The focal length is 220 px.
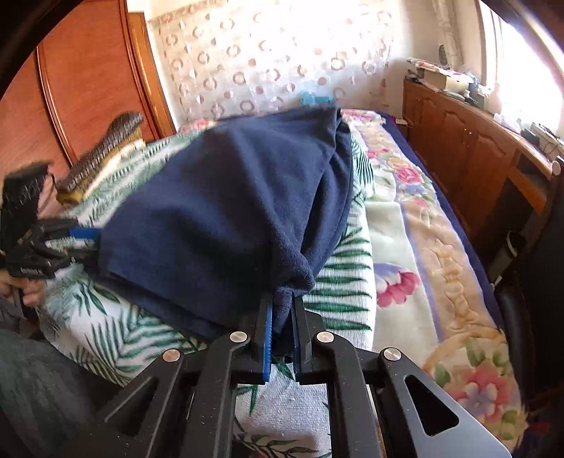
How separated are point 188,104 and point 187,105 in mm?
25

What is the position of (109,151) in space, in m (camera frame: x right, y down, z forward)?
(-0.437, -0.229, 0.397)

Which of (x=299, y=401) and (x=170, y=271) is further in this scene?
(x=170, y=271)

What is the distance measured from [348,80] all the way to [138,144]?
5.968 feet

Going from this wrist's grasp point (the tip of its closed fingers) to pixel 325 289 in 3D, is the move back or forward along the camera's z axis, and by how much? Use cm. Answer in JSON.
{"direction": "forward", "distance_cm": 2.5}

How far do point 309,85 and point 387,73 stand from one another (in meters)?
0.74

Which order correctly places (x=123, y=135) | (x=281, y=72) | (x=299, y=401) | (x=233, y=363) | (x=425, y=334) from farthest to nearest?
(x=281, y=72), (x=123, y=135), (x=425, y=334), (x=299, y=401), (x=233, y=363)

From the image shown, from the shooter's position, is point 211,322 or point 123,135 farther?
point 123,135

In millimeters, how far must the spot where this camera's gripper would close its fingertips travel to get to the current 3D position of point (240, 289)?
29

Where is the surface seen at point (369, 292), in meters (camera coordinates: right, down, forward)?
(0.065, 0.038, 0.147)

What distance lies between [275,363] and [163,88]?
8.640 ft

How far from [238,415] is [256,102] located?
2234 millimetres

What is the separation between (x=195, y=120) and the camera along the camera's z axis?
1.98 m

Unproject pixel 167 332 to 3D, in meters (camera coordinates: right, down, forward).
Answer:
(-0.084, 0.069, 0.138)

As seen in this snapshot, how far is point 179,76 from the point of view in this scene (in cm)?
158.7

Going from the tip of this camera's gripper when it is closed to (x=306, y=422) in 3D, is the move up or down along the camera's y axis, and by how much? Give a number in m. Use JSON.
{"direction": "down", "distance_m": 0.068}

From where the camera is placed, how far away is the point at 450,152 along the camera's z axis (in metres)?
0.95

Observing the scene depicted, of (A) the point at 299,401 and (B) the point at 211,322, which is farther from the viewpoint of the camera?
(B) the point at 211,322

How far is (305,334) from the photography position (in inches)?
3.28

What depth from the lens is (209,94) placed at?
1759mm

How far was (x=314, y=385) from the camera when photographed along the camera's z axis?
0.355 feet

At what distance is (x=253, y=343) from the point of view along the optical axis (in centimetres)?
7.7

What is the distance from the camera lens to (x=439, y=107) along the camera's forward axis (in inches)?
37.70

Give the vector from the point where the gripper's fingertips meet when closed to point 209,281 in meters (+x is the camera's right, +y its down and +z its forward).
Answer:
(-0.049, -0.009, 0.012)

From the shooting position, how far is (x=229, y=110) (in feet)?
6.15

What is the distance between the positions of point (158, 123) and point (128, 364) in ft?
5.33

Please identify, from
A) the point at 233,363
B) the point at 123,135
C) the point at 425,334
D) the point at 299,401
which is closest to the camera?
the point at 233,363
